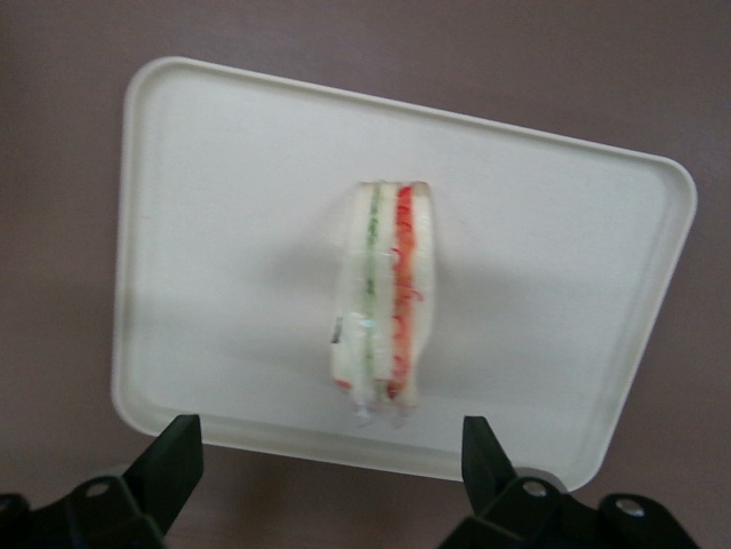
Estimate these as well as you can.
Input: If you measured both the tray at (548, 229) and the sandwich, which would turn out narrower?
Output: sandwich
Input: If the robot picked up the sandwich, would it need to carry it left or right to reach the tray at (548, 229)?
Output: right
